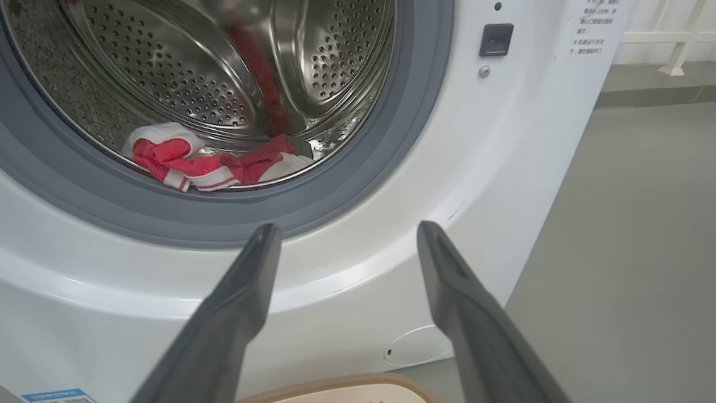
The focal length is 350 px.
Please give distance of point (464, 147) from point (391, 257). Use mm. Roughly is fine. 129 millimetres
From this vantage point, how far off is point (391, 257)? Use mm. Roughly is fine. 350 millimetres
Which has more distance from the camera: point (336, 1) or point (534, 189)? point (336, 1)
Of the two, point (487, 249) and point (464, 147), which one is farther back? point (487, 249)
